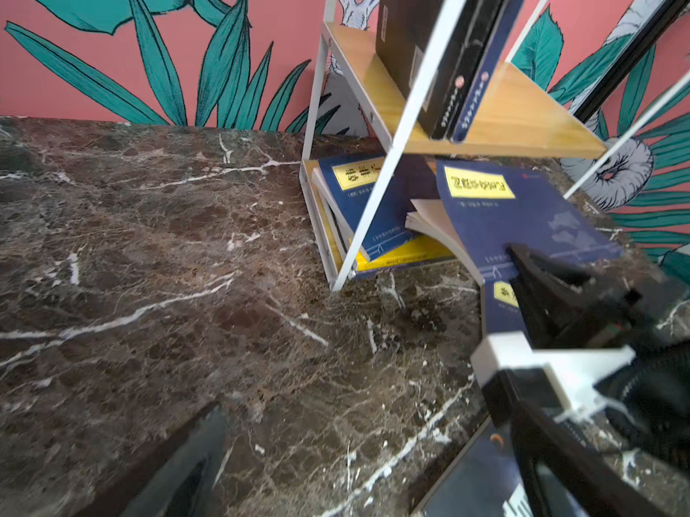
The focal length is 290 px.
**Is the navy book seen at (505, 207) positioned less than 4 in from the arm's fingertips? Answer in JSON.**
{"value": false}

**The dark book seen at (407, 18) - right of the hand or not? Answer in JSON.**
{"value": true}

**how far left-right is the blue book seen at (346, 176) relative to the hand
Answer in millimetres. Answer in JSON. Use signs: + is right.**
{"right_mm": -19}

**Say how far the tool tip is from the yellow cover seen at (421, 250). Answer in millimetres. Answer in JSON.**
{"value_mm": 282}

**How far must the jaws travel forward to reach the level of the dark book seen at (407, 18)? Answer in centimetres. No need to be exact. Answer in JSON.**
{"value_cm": 22}

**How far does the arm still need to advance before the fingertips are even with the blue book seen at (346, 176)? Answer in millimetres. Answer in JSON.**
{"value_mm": 299}

